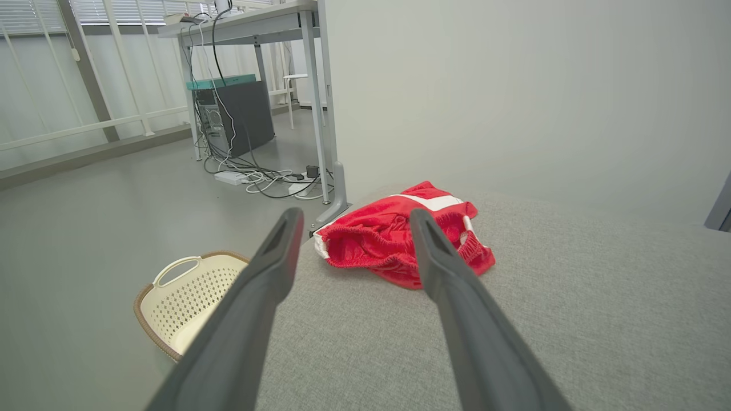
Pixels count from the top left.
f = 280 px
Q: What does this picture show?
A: Two dark gripper fingers point toward a crumpled red and white cloth item on a grey surface, with a basket to the left and a desk, a computer tower and cables in the background.
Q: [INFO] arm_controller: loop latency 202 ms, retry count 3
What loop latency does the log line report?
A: The log line reports a loop latency of 202 ms.
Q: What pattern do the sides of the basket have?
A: The sides of the basket are covered in small holes.
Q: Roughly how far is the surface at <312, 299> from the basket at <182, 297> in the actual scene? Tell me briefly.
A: Best guess: 621 mm.
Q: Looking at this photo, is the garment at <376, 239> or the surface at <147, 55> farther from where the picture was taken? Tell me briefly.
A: The surface at <147, 55>, by depth.
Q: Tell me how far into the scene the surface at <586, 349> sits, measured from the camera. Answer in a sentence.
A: The depth is 216 mm.
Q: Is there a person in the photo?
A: No, there is no person in the photo.
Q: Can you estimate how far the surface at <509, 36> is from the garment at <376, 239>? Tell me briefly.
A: Somewhere around 611 mm.
